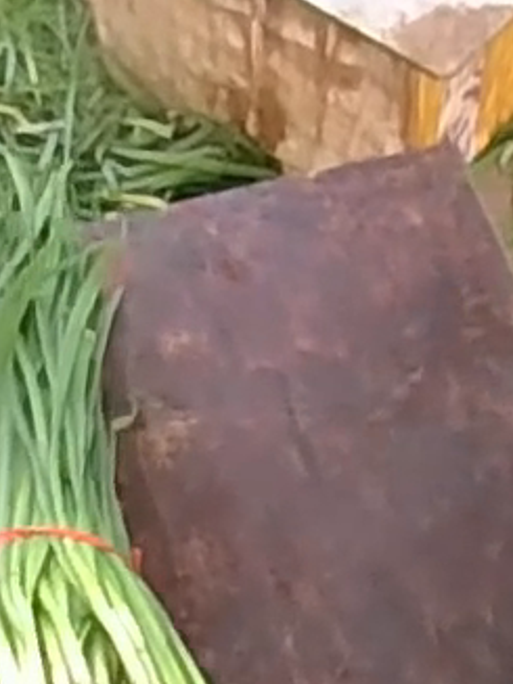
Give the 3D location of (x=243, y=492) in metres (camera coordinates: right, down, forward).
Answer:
(-0.007, 0.084, 0.723)

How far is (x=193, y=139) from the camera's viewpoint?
3.791 feet

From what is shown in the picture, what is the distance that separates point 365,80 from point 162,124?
256mm

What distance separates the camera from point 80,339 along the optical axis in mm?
720

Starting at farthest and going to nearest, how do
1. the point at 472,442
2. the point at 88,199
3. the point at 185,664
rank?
the point at 88,199 > the point at 472,442 > the point at 185,664

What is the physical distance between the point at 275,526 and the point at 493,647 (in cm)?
13.1

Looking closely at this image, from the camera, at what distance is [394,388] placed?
0.754 m

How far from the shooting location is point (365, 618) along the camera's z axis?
0.684 metres

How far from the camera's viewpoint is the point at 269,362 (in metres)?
0.765

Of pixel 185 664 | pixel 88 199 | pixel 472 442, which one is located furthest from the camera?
pixel 88 199

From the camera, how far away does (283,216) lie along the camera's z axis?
2.685 feet

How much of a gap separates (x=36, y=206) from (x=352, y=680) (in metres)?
0.355

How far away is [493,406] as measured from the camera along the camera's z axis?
2.448 feet

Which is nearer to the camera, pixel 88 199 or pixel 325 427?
pixel 325 427

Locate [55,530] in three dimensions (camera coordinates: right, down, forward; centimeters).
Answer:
(-8.5, 8.0, 54.4)

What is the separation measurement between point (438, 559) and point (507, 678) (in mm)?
70

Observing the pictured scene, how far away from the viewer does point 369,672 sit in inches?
26.33

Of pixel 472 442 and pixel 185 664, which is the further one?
pixel 472 442

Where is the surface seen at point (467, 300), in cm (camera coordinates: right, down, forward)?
(12.6, -2.5, 78.3)

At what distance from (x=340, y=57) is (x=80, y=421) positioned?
44.7cm

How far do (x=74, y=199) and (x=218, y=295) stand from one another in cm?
38.5

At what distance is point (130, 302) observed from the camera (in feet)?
2.596

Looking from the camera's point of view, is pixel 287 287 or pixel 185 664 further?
pixel 287 287
